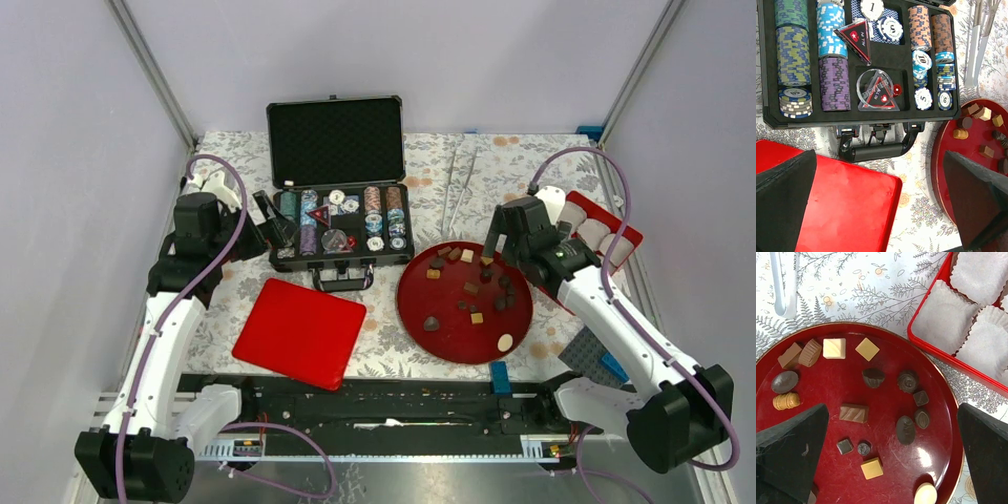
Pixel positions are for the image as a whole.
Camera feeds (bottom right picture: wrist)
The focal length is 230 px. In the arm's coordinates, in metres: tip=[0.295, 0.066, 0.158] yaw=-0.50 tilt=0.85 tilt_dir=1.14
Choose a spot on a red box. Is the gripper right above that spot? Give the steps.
Red box: pixel (984, 380)
Going straight down, the gripper lands at: (901, 391)
Offset right in the image ≈ 0.094 m
Offset up in the image ≈ 0.015 m
Image right, in the arm's axes = (cos(yaw), sin(yaw)) = (cos(-0.50), sin(-0.50)) = (0.878, -0.479)
Image up, in the arm's axes = (-sin(yaw), cos(yaw)) = (0.479, 0.878)
Move = offset right × image right + offset up × image up = 0.094 × (0.878, -0.479) + 0.015 × (0.479, 0.878) = (0.090, -0.032) m
Goal = tip + move = (0.295, 0.066) + (0.090, -0.032) = (0.385, 0.034) m
Distance to move = √(0.090² + (-0.032)²) = 0.096 m
Lined up (within 0.02 m)? 0.096 ≥ 0.02, so no
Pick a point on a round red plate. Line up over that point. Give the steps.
Round red plate: pixel (826, 378)
Going straight down, the gripper lands at: (901, 391)
Offset right in the image ≈ -0.101 m
Offset up in the image ≈ 0.018 m
Image right, in the arm's axes = (cos(yaw), sin(yaw)) = (cos(-0.50), sin(-0.50)) = (0.878, -0.479)
Image up, in the arm's axes = (-sin(yaw), cos(yaw)) = (0.479, 0.878)
Move = offset right × image right + offset up × image up = -0.101 × (0.878, -0.479) + 0.018 × (0.479, 0.878) = (-0.080, 0.064) m
Goal = tip + move = (0.295, 0.066) + (-0.080, 0.064) = (0.215, 0.130) m
Distance to move = √((-0.080)² + 0.064²) = 0.102 m
Lined up already (within 0.02 m)? 0.102 ≥ 0.02, so no
